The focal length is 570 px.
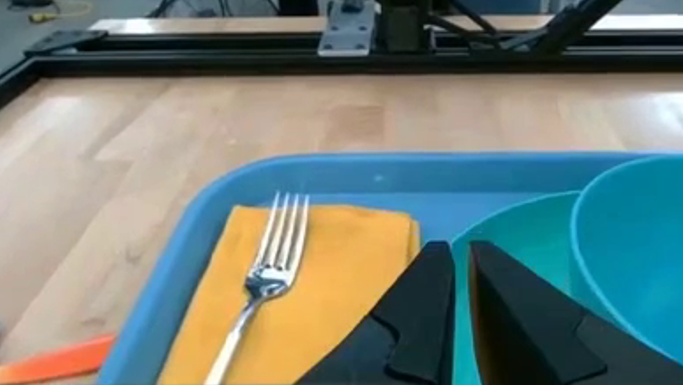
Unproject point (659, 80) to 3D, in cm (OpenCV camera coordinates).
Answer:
(30.0, -10.5, 50.6)

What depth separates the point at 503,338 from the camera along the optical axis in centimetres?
8.0

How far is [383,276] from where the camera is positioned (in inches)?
12.21

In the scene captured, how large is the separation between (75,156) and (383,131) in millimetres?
240

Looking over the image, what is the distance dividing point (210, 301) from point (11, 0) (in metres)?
4.15

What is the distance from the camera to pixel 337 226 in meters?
0.35

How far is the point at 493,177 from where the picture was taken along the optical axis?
1.238ft

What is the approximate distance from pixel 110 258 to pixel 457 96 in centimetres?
30.9

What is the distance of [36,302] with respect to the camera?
0.33 metres

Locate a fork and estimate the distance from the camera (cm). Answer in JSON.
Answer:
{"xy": [263, 276], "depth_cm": 31.8}

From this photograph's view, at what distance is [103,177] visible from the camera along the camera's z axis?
434 mm

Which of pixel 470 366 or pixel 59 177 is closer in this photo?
pixel 470 366

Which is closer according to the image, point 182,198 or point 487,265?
point 487,265

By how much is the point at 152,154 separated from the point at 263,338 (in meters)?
0.23

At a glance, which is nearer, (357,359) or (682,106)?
(357,359)

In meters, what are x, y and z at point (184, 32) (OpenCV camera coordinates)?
(-0.175, -0.181, 0.654)

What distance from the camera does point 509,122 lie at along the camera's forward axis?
45.8 cm

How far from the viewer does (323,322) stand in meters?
0.29
